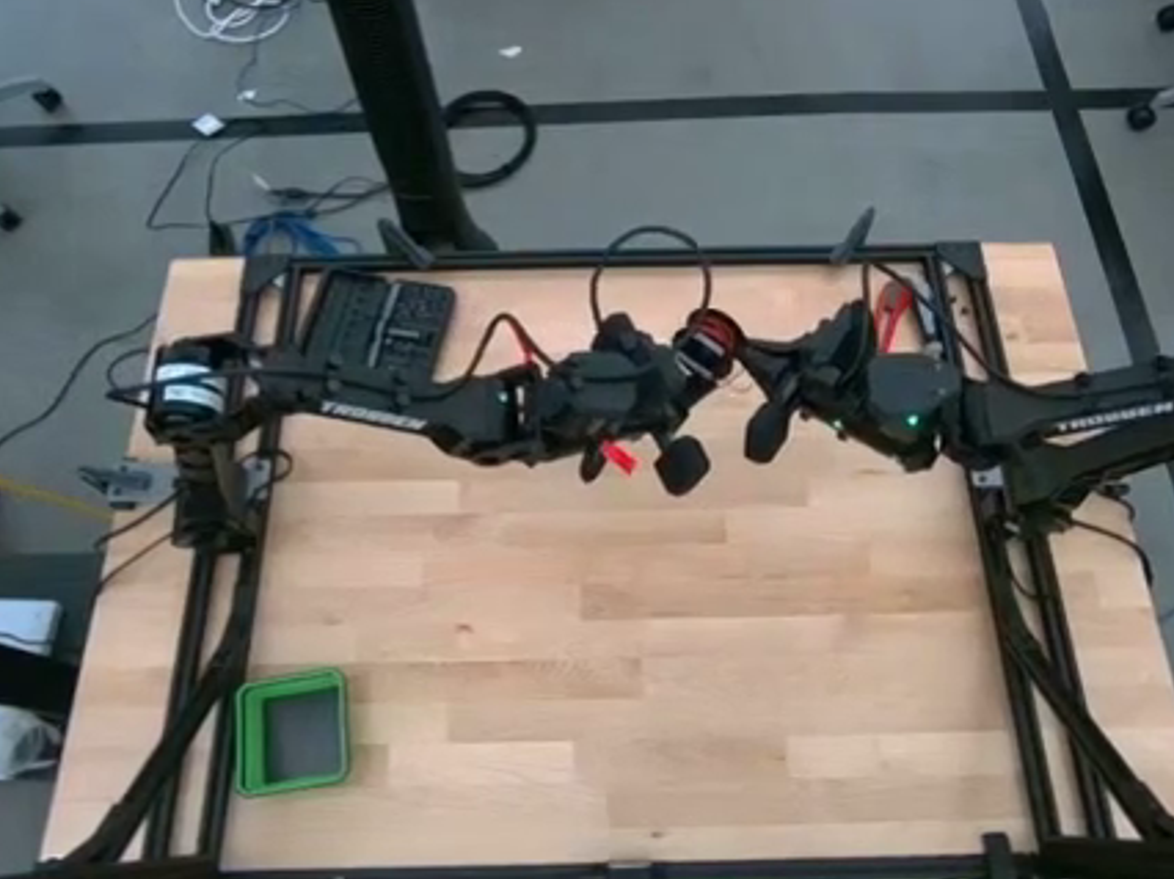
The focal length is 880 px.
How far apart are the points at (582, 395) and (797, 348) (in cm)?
23.6
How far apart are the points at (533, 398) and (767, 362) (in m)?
0.237
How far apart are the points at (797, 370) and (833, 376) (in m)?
0.106
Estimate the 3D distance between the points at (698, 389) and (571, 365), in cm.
19.1
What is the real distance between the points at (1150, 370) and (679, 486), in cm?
41.2
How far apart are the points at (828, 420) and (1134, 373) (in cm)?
25.6
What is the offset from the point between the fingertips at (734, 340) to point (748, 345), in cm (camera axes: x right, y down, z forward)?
1.2, 0.6, -1.5
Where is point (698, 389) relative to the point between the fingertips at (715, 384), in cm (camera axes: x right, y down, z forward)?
-2.0, 0.6, -2.4
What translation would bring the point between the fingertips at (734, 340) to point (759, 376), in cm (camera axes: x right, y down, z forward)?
2.3, 3.7, -1.4
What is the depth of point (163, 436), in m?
0.687
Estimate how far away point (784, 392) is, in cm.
84.2
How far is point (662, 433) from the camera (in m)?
0.855
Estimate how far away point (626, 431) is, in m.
0.839
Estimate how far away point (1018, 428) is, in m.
0.765
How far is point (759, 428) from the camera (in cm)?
79.9
